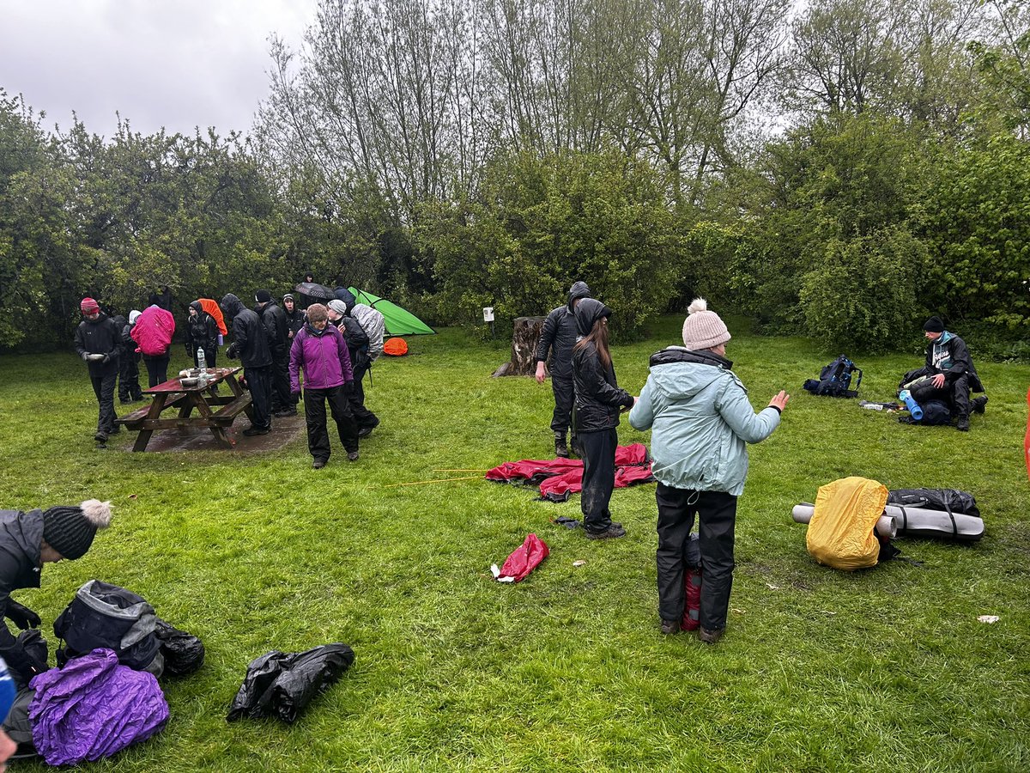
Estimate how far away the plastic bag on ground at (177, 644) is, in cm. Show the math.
Endpoints: (167, 622), (167, 677)
Physical size ~ 31.6 cm
Size in pixels = 677 - 622 = 55 px
Focal length ~ 630 px
Depth = focal length * physical size / size in pixels = 630 * 31.6 / 55 = 362.0 cm
